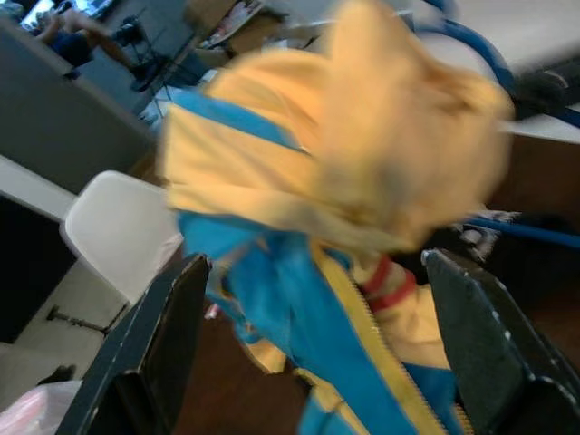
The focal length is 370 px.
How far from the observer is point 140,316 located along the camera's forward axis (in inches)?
2.95

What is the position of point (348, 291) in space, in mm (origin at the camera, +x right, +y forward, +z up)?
(34, 220, -45)

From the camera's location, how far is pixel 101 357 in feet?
0.224

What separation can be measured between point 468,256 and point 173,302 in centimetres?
32.2

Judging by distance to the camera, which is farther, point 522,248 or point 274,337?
point 522,248

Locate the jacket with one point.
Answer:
(362, 180)

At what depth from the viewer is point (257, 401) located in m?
0.433

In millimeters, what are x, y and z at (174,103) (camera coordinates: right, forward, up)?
(-69, 214, 66)

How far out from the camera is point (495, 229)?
336 mm

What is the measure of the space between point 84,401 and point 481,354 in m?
0.077

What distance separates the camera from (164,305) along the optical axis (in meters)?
0.077

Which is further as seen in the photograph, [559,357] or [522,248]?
[522,248]

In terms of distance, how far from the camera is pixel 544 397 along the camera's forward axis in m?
0.061

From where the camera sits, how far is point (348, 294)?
0.719ft

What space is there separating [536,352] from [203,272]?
0.080 metres

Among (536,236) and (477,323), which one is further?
(536,236)

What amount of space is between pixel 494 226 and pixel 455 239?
3.6 centimetres

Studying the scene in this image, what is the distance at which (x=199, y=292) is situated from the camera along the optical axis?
10.0cm
